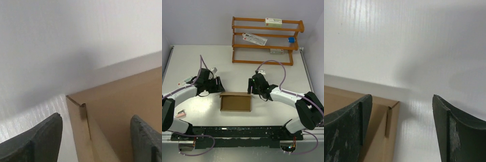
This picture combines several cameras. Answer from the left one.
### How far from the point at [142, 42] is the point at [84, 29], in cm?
About 6.6 cm, straight-line.

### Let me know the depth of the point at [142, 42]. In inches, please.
Somewhere near 8.2 in.

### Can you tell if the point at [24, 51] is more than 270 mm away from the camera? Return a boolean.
false

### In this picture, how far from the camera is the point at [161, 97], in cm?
I'd estimate 17.5 cm.

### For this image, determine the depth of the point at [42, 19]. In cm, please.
Approximately 16.4 cm.

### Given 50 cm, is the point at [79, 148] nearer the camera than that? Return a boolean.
true

